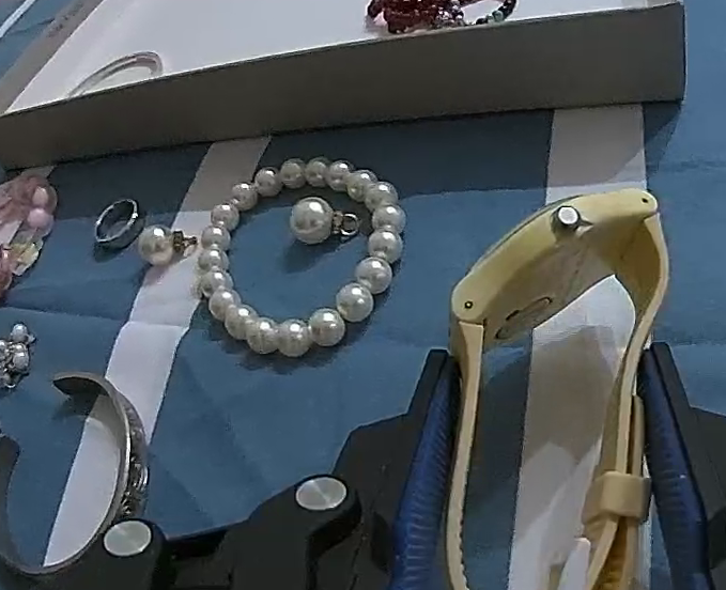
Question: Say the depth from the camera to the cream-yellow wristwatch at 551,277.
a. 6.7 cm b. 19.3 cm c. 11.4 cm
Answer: c.

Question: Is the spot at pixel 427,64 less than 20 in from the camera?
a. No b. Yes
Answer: b.

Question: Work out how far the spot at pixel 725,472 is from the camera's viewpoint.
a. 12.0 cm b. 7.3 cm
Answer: b.

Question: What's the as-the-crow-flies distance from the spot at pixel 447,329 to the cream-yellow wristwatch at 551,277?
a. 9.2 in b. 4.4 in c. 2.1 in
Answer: c.

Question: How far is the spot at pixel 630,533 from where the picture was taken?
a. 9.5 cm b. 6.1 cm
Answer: a.

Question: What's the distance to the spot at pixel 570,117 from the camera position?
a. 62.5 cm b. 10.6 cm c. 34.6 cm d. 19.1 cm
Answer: d.

